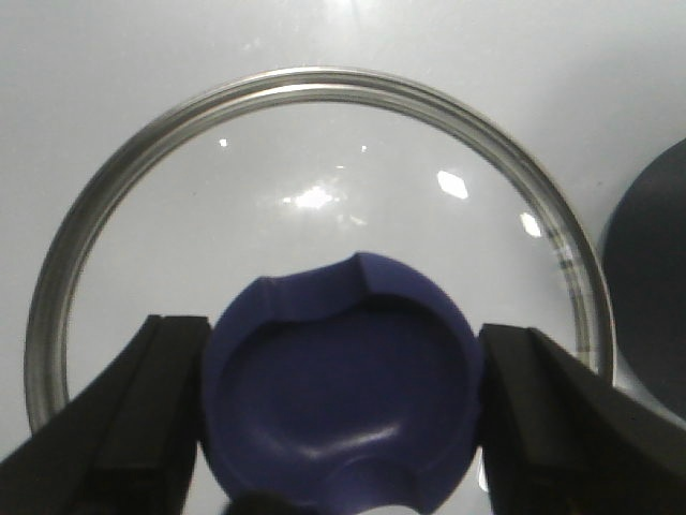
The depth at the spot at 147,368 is 91 mm.
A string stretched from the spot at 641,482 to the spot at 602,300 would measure 111 mm.
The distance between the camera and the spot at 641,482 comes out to 71 mm.
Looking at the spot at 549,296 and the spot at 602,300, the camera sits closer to the spot at 602,300.
